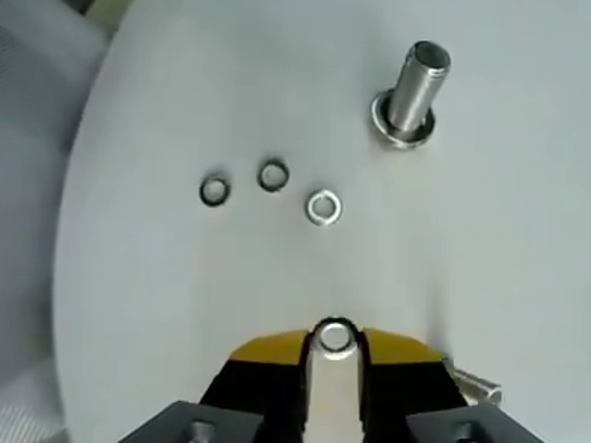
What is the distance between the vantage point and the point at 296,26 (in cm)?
20.0

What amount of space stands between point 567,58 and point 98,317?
1.377 feet

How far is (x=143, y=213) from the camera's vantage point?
17.5 centimetres

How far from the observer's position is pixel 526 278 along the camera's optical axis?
148 mm

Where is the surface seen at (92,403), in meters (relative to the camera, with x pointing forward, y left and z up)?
(0.149, 0.130, -0.118)

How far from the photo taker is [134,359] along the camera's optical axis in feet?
0.507

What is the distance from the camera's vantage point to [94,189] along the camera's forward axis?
0.596 ft

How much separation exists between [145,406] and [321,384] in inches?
4.04

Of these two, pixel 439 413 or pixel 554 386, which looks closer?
pixel 439 413

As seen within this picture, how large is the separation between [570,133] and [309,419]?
258mm

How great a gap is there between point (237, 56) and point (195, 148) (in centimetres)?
7.3

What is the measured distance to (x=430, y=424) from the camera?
5.4 centimetres

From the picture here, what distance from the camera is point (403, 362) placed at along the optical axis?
85mm

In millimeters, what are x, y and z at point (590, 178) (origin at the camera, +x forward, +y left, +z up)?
(157, -213, 25)

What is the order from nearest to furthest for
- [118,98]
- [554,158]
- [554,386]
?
[554,386], [554,158], [118,98]

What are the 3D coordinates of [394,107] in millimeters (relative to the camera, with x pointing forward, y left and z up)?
(147, -49, 56)

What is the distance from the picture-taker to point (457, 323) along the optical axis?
5.79 inches

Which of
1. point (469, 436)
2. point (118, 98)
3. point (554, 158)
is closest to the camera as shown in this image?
point (469, 436)

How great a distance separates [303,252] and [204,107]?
0.361 ft

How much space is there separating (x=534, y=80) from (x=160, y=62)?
28.8 cm

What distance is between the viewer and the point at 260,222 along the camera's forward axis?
16.8cm

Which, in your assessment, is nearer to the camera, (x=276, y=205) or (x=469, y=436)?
(x=469, y=436)
